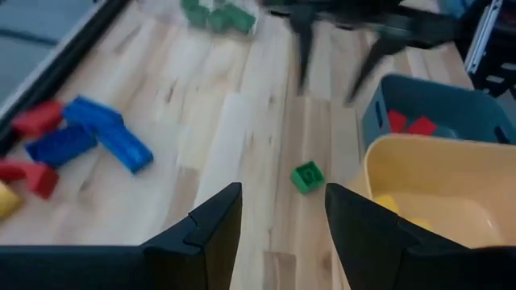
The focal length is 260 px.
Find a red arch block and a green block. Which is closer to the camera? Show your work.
Red arch block: at (42, 177), depth ≈ 27.3 cm
Green block: at (307, 176), depth ≈ 34.3 cm
Compare the depths: 27.3 < 34.3
Closer to the camera: red arch block
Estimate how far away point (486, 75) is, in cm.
61.1
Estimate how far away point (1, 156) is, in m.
0.30
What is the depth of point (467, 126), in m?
0.43
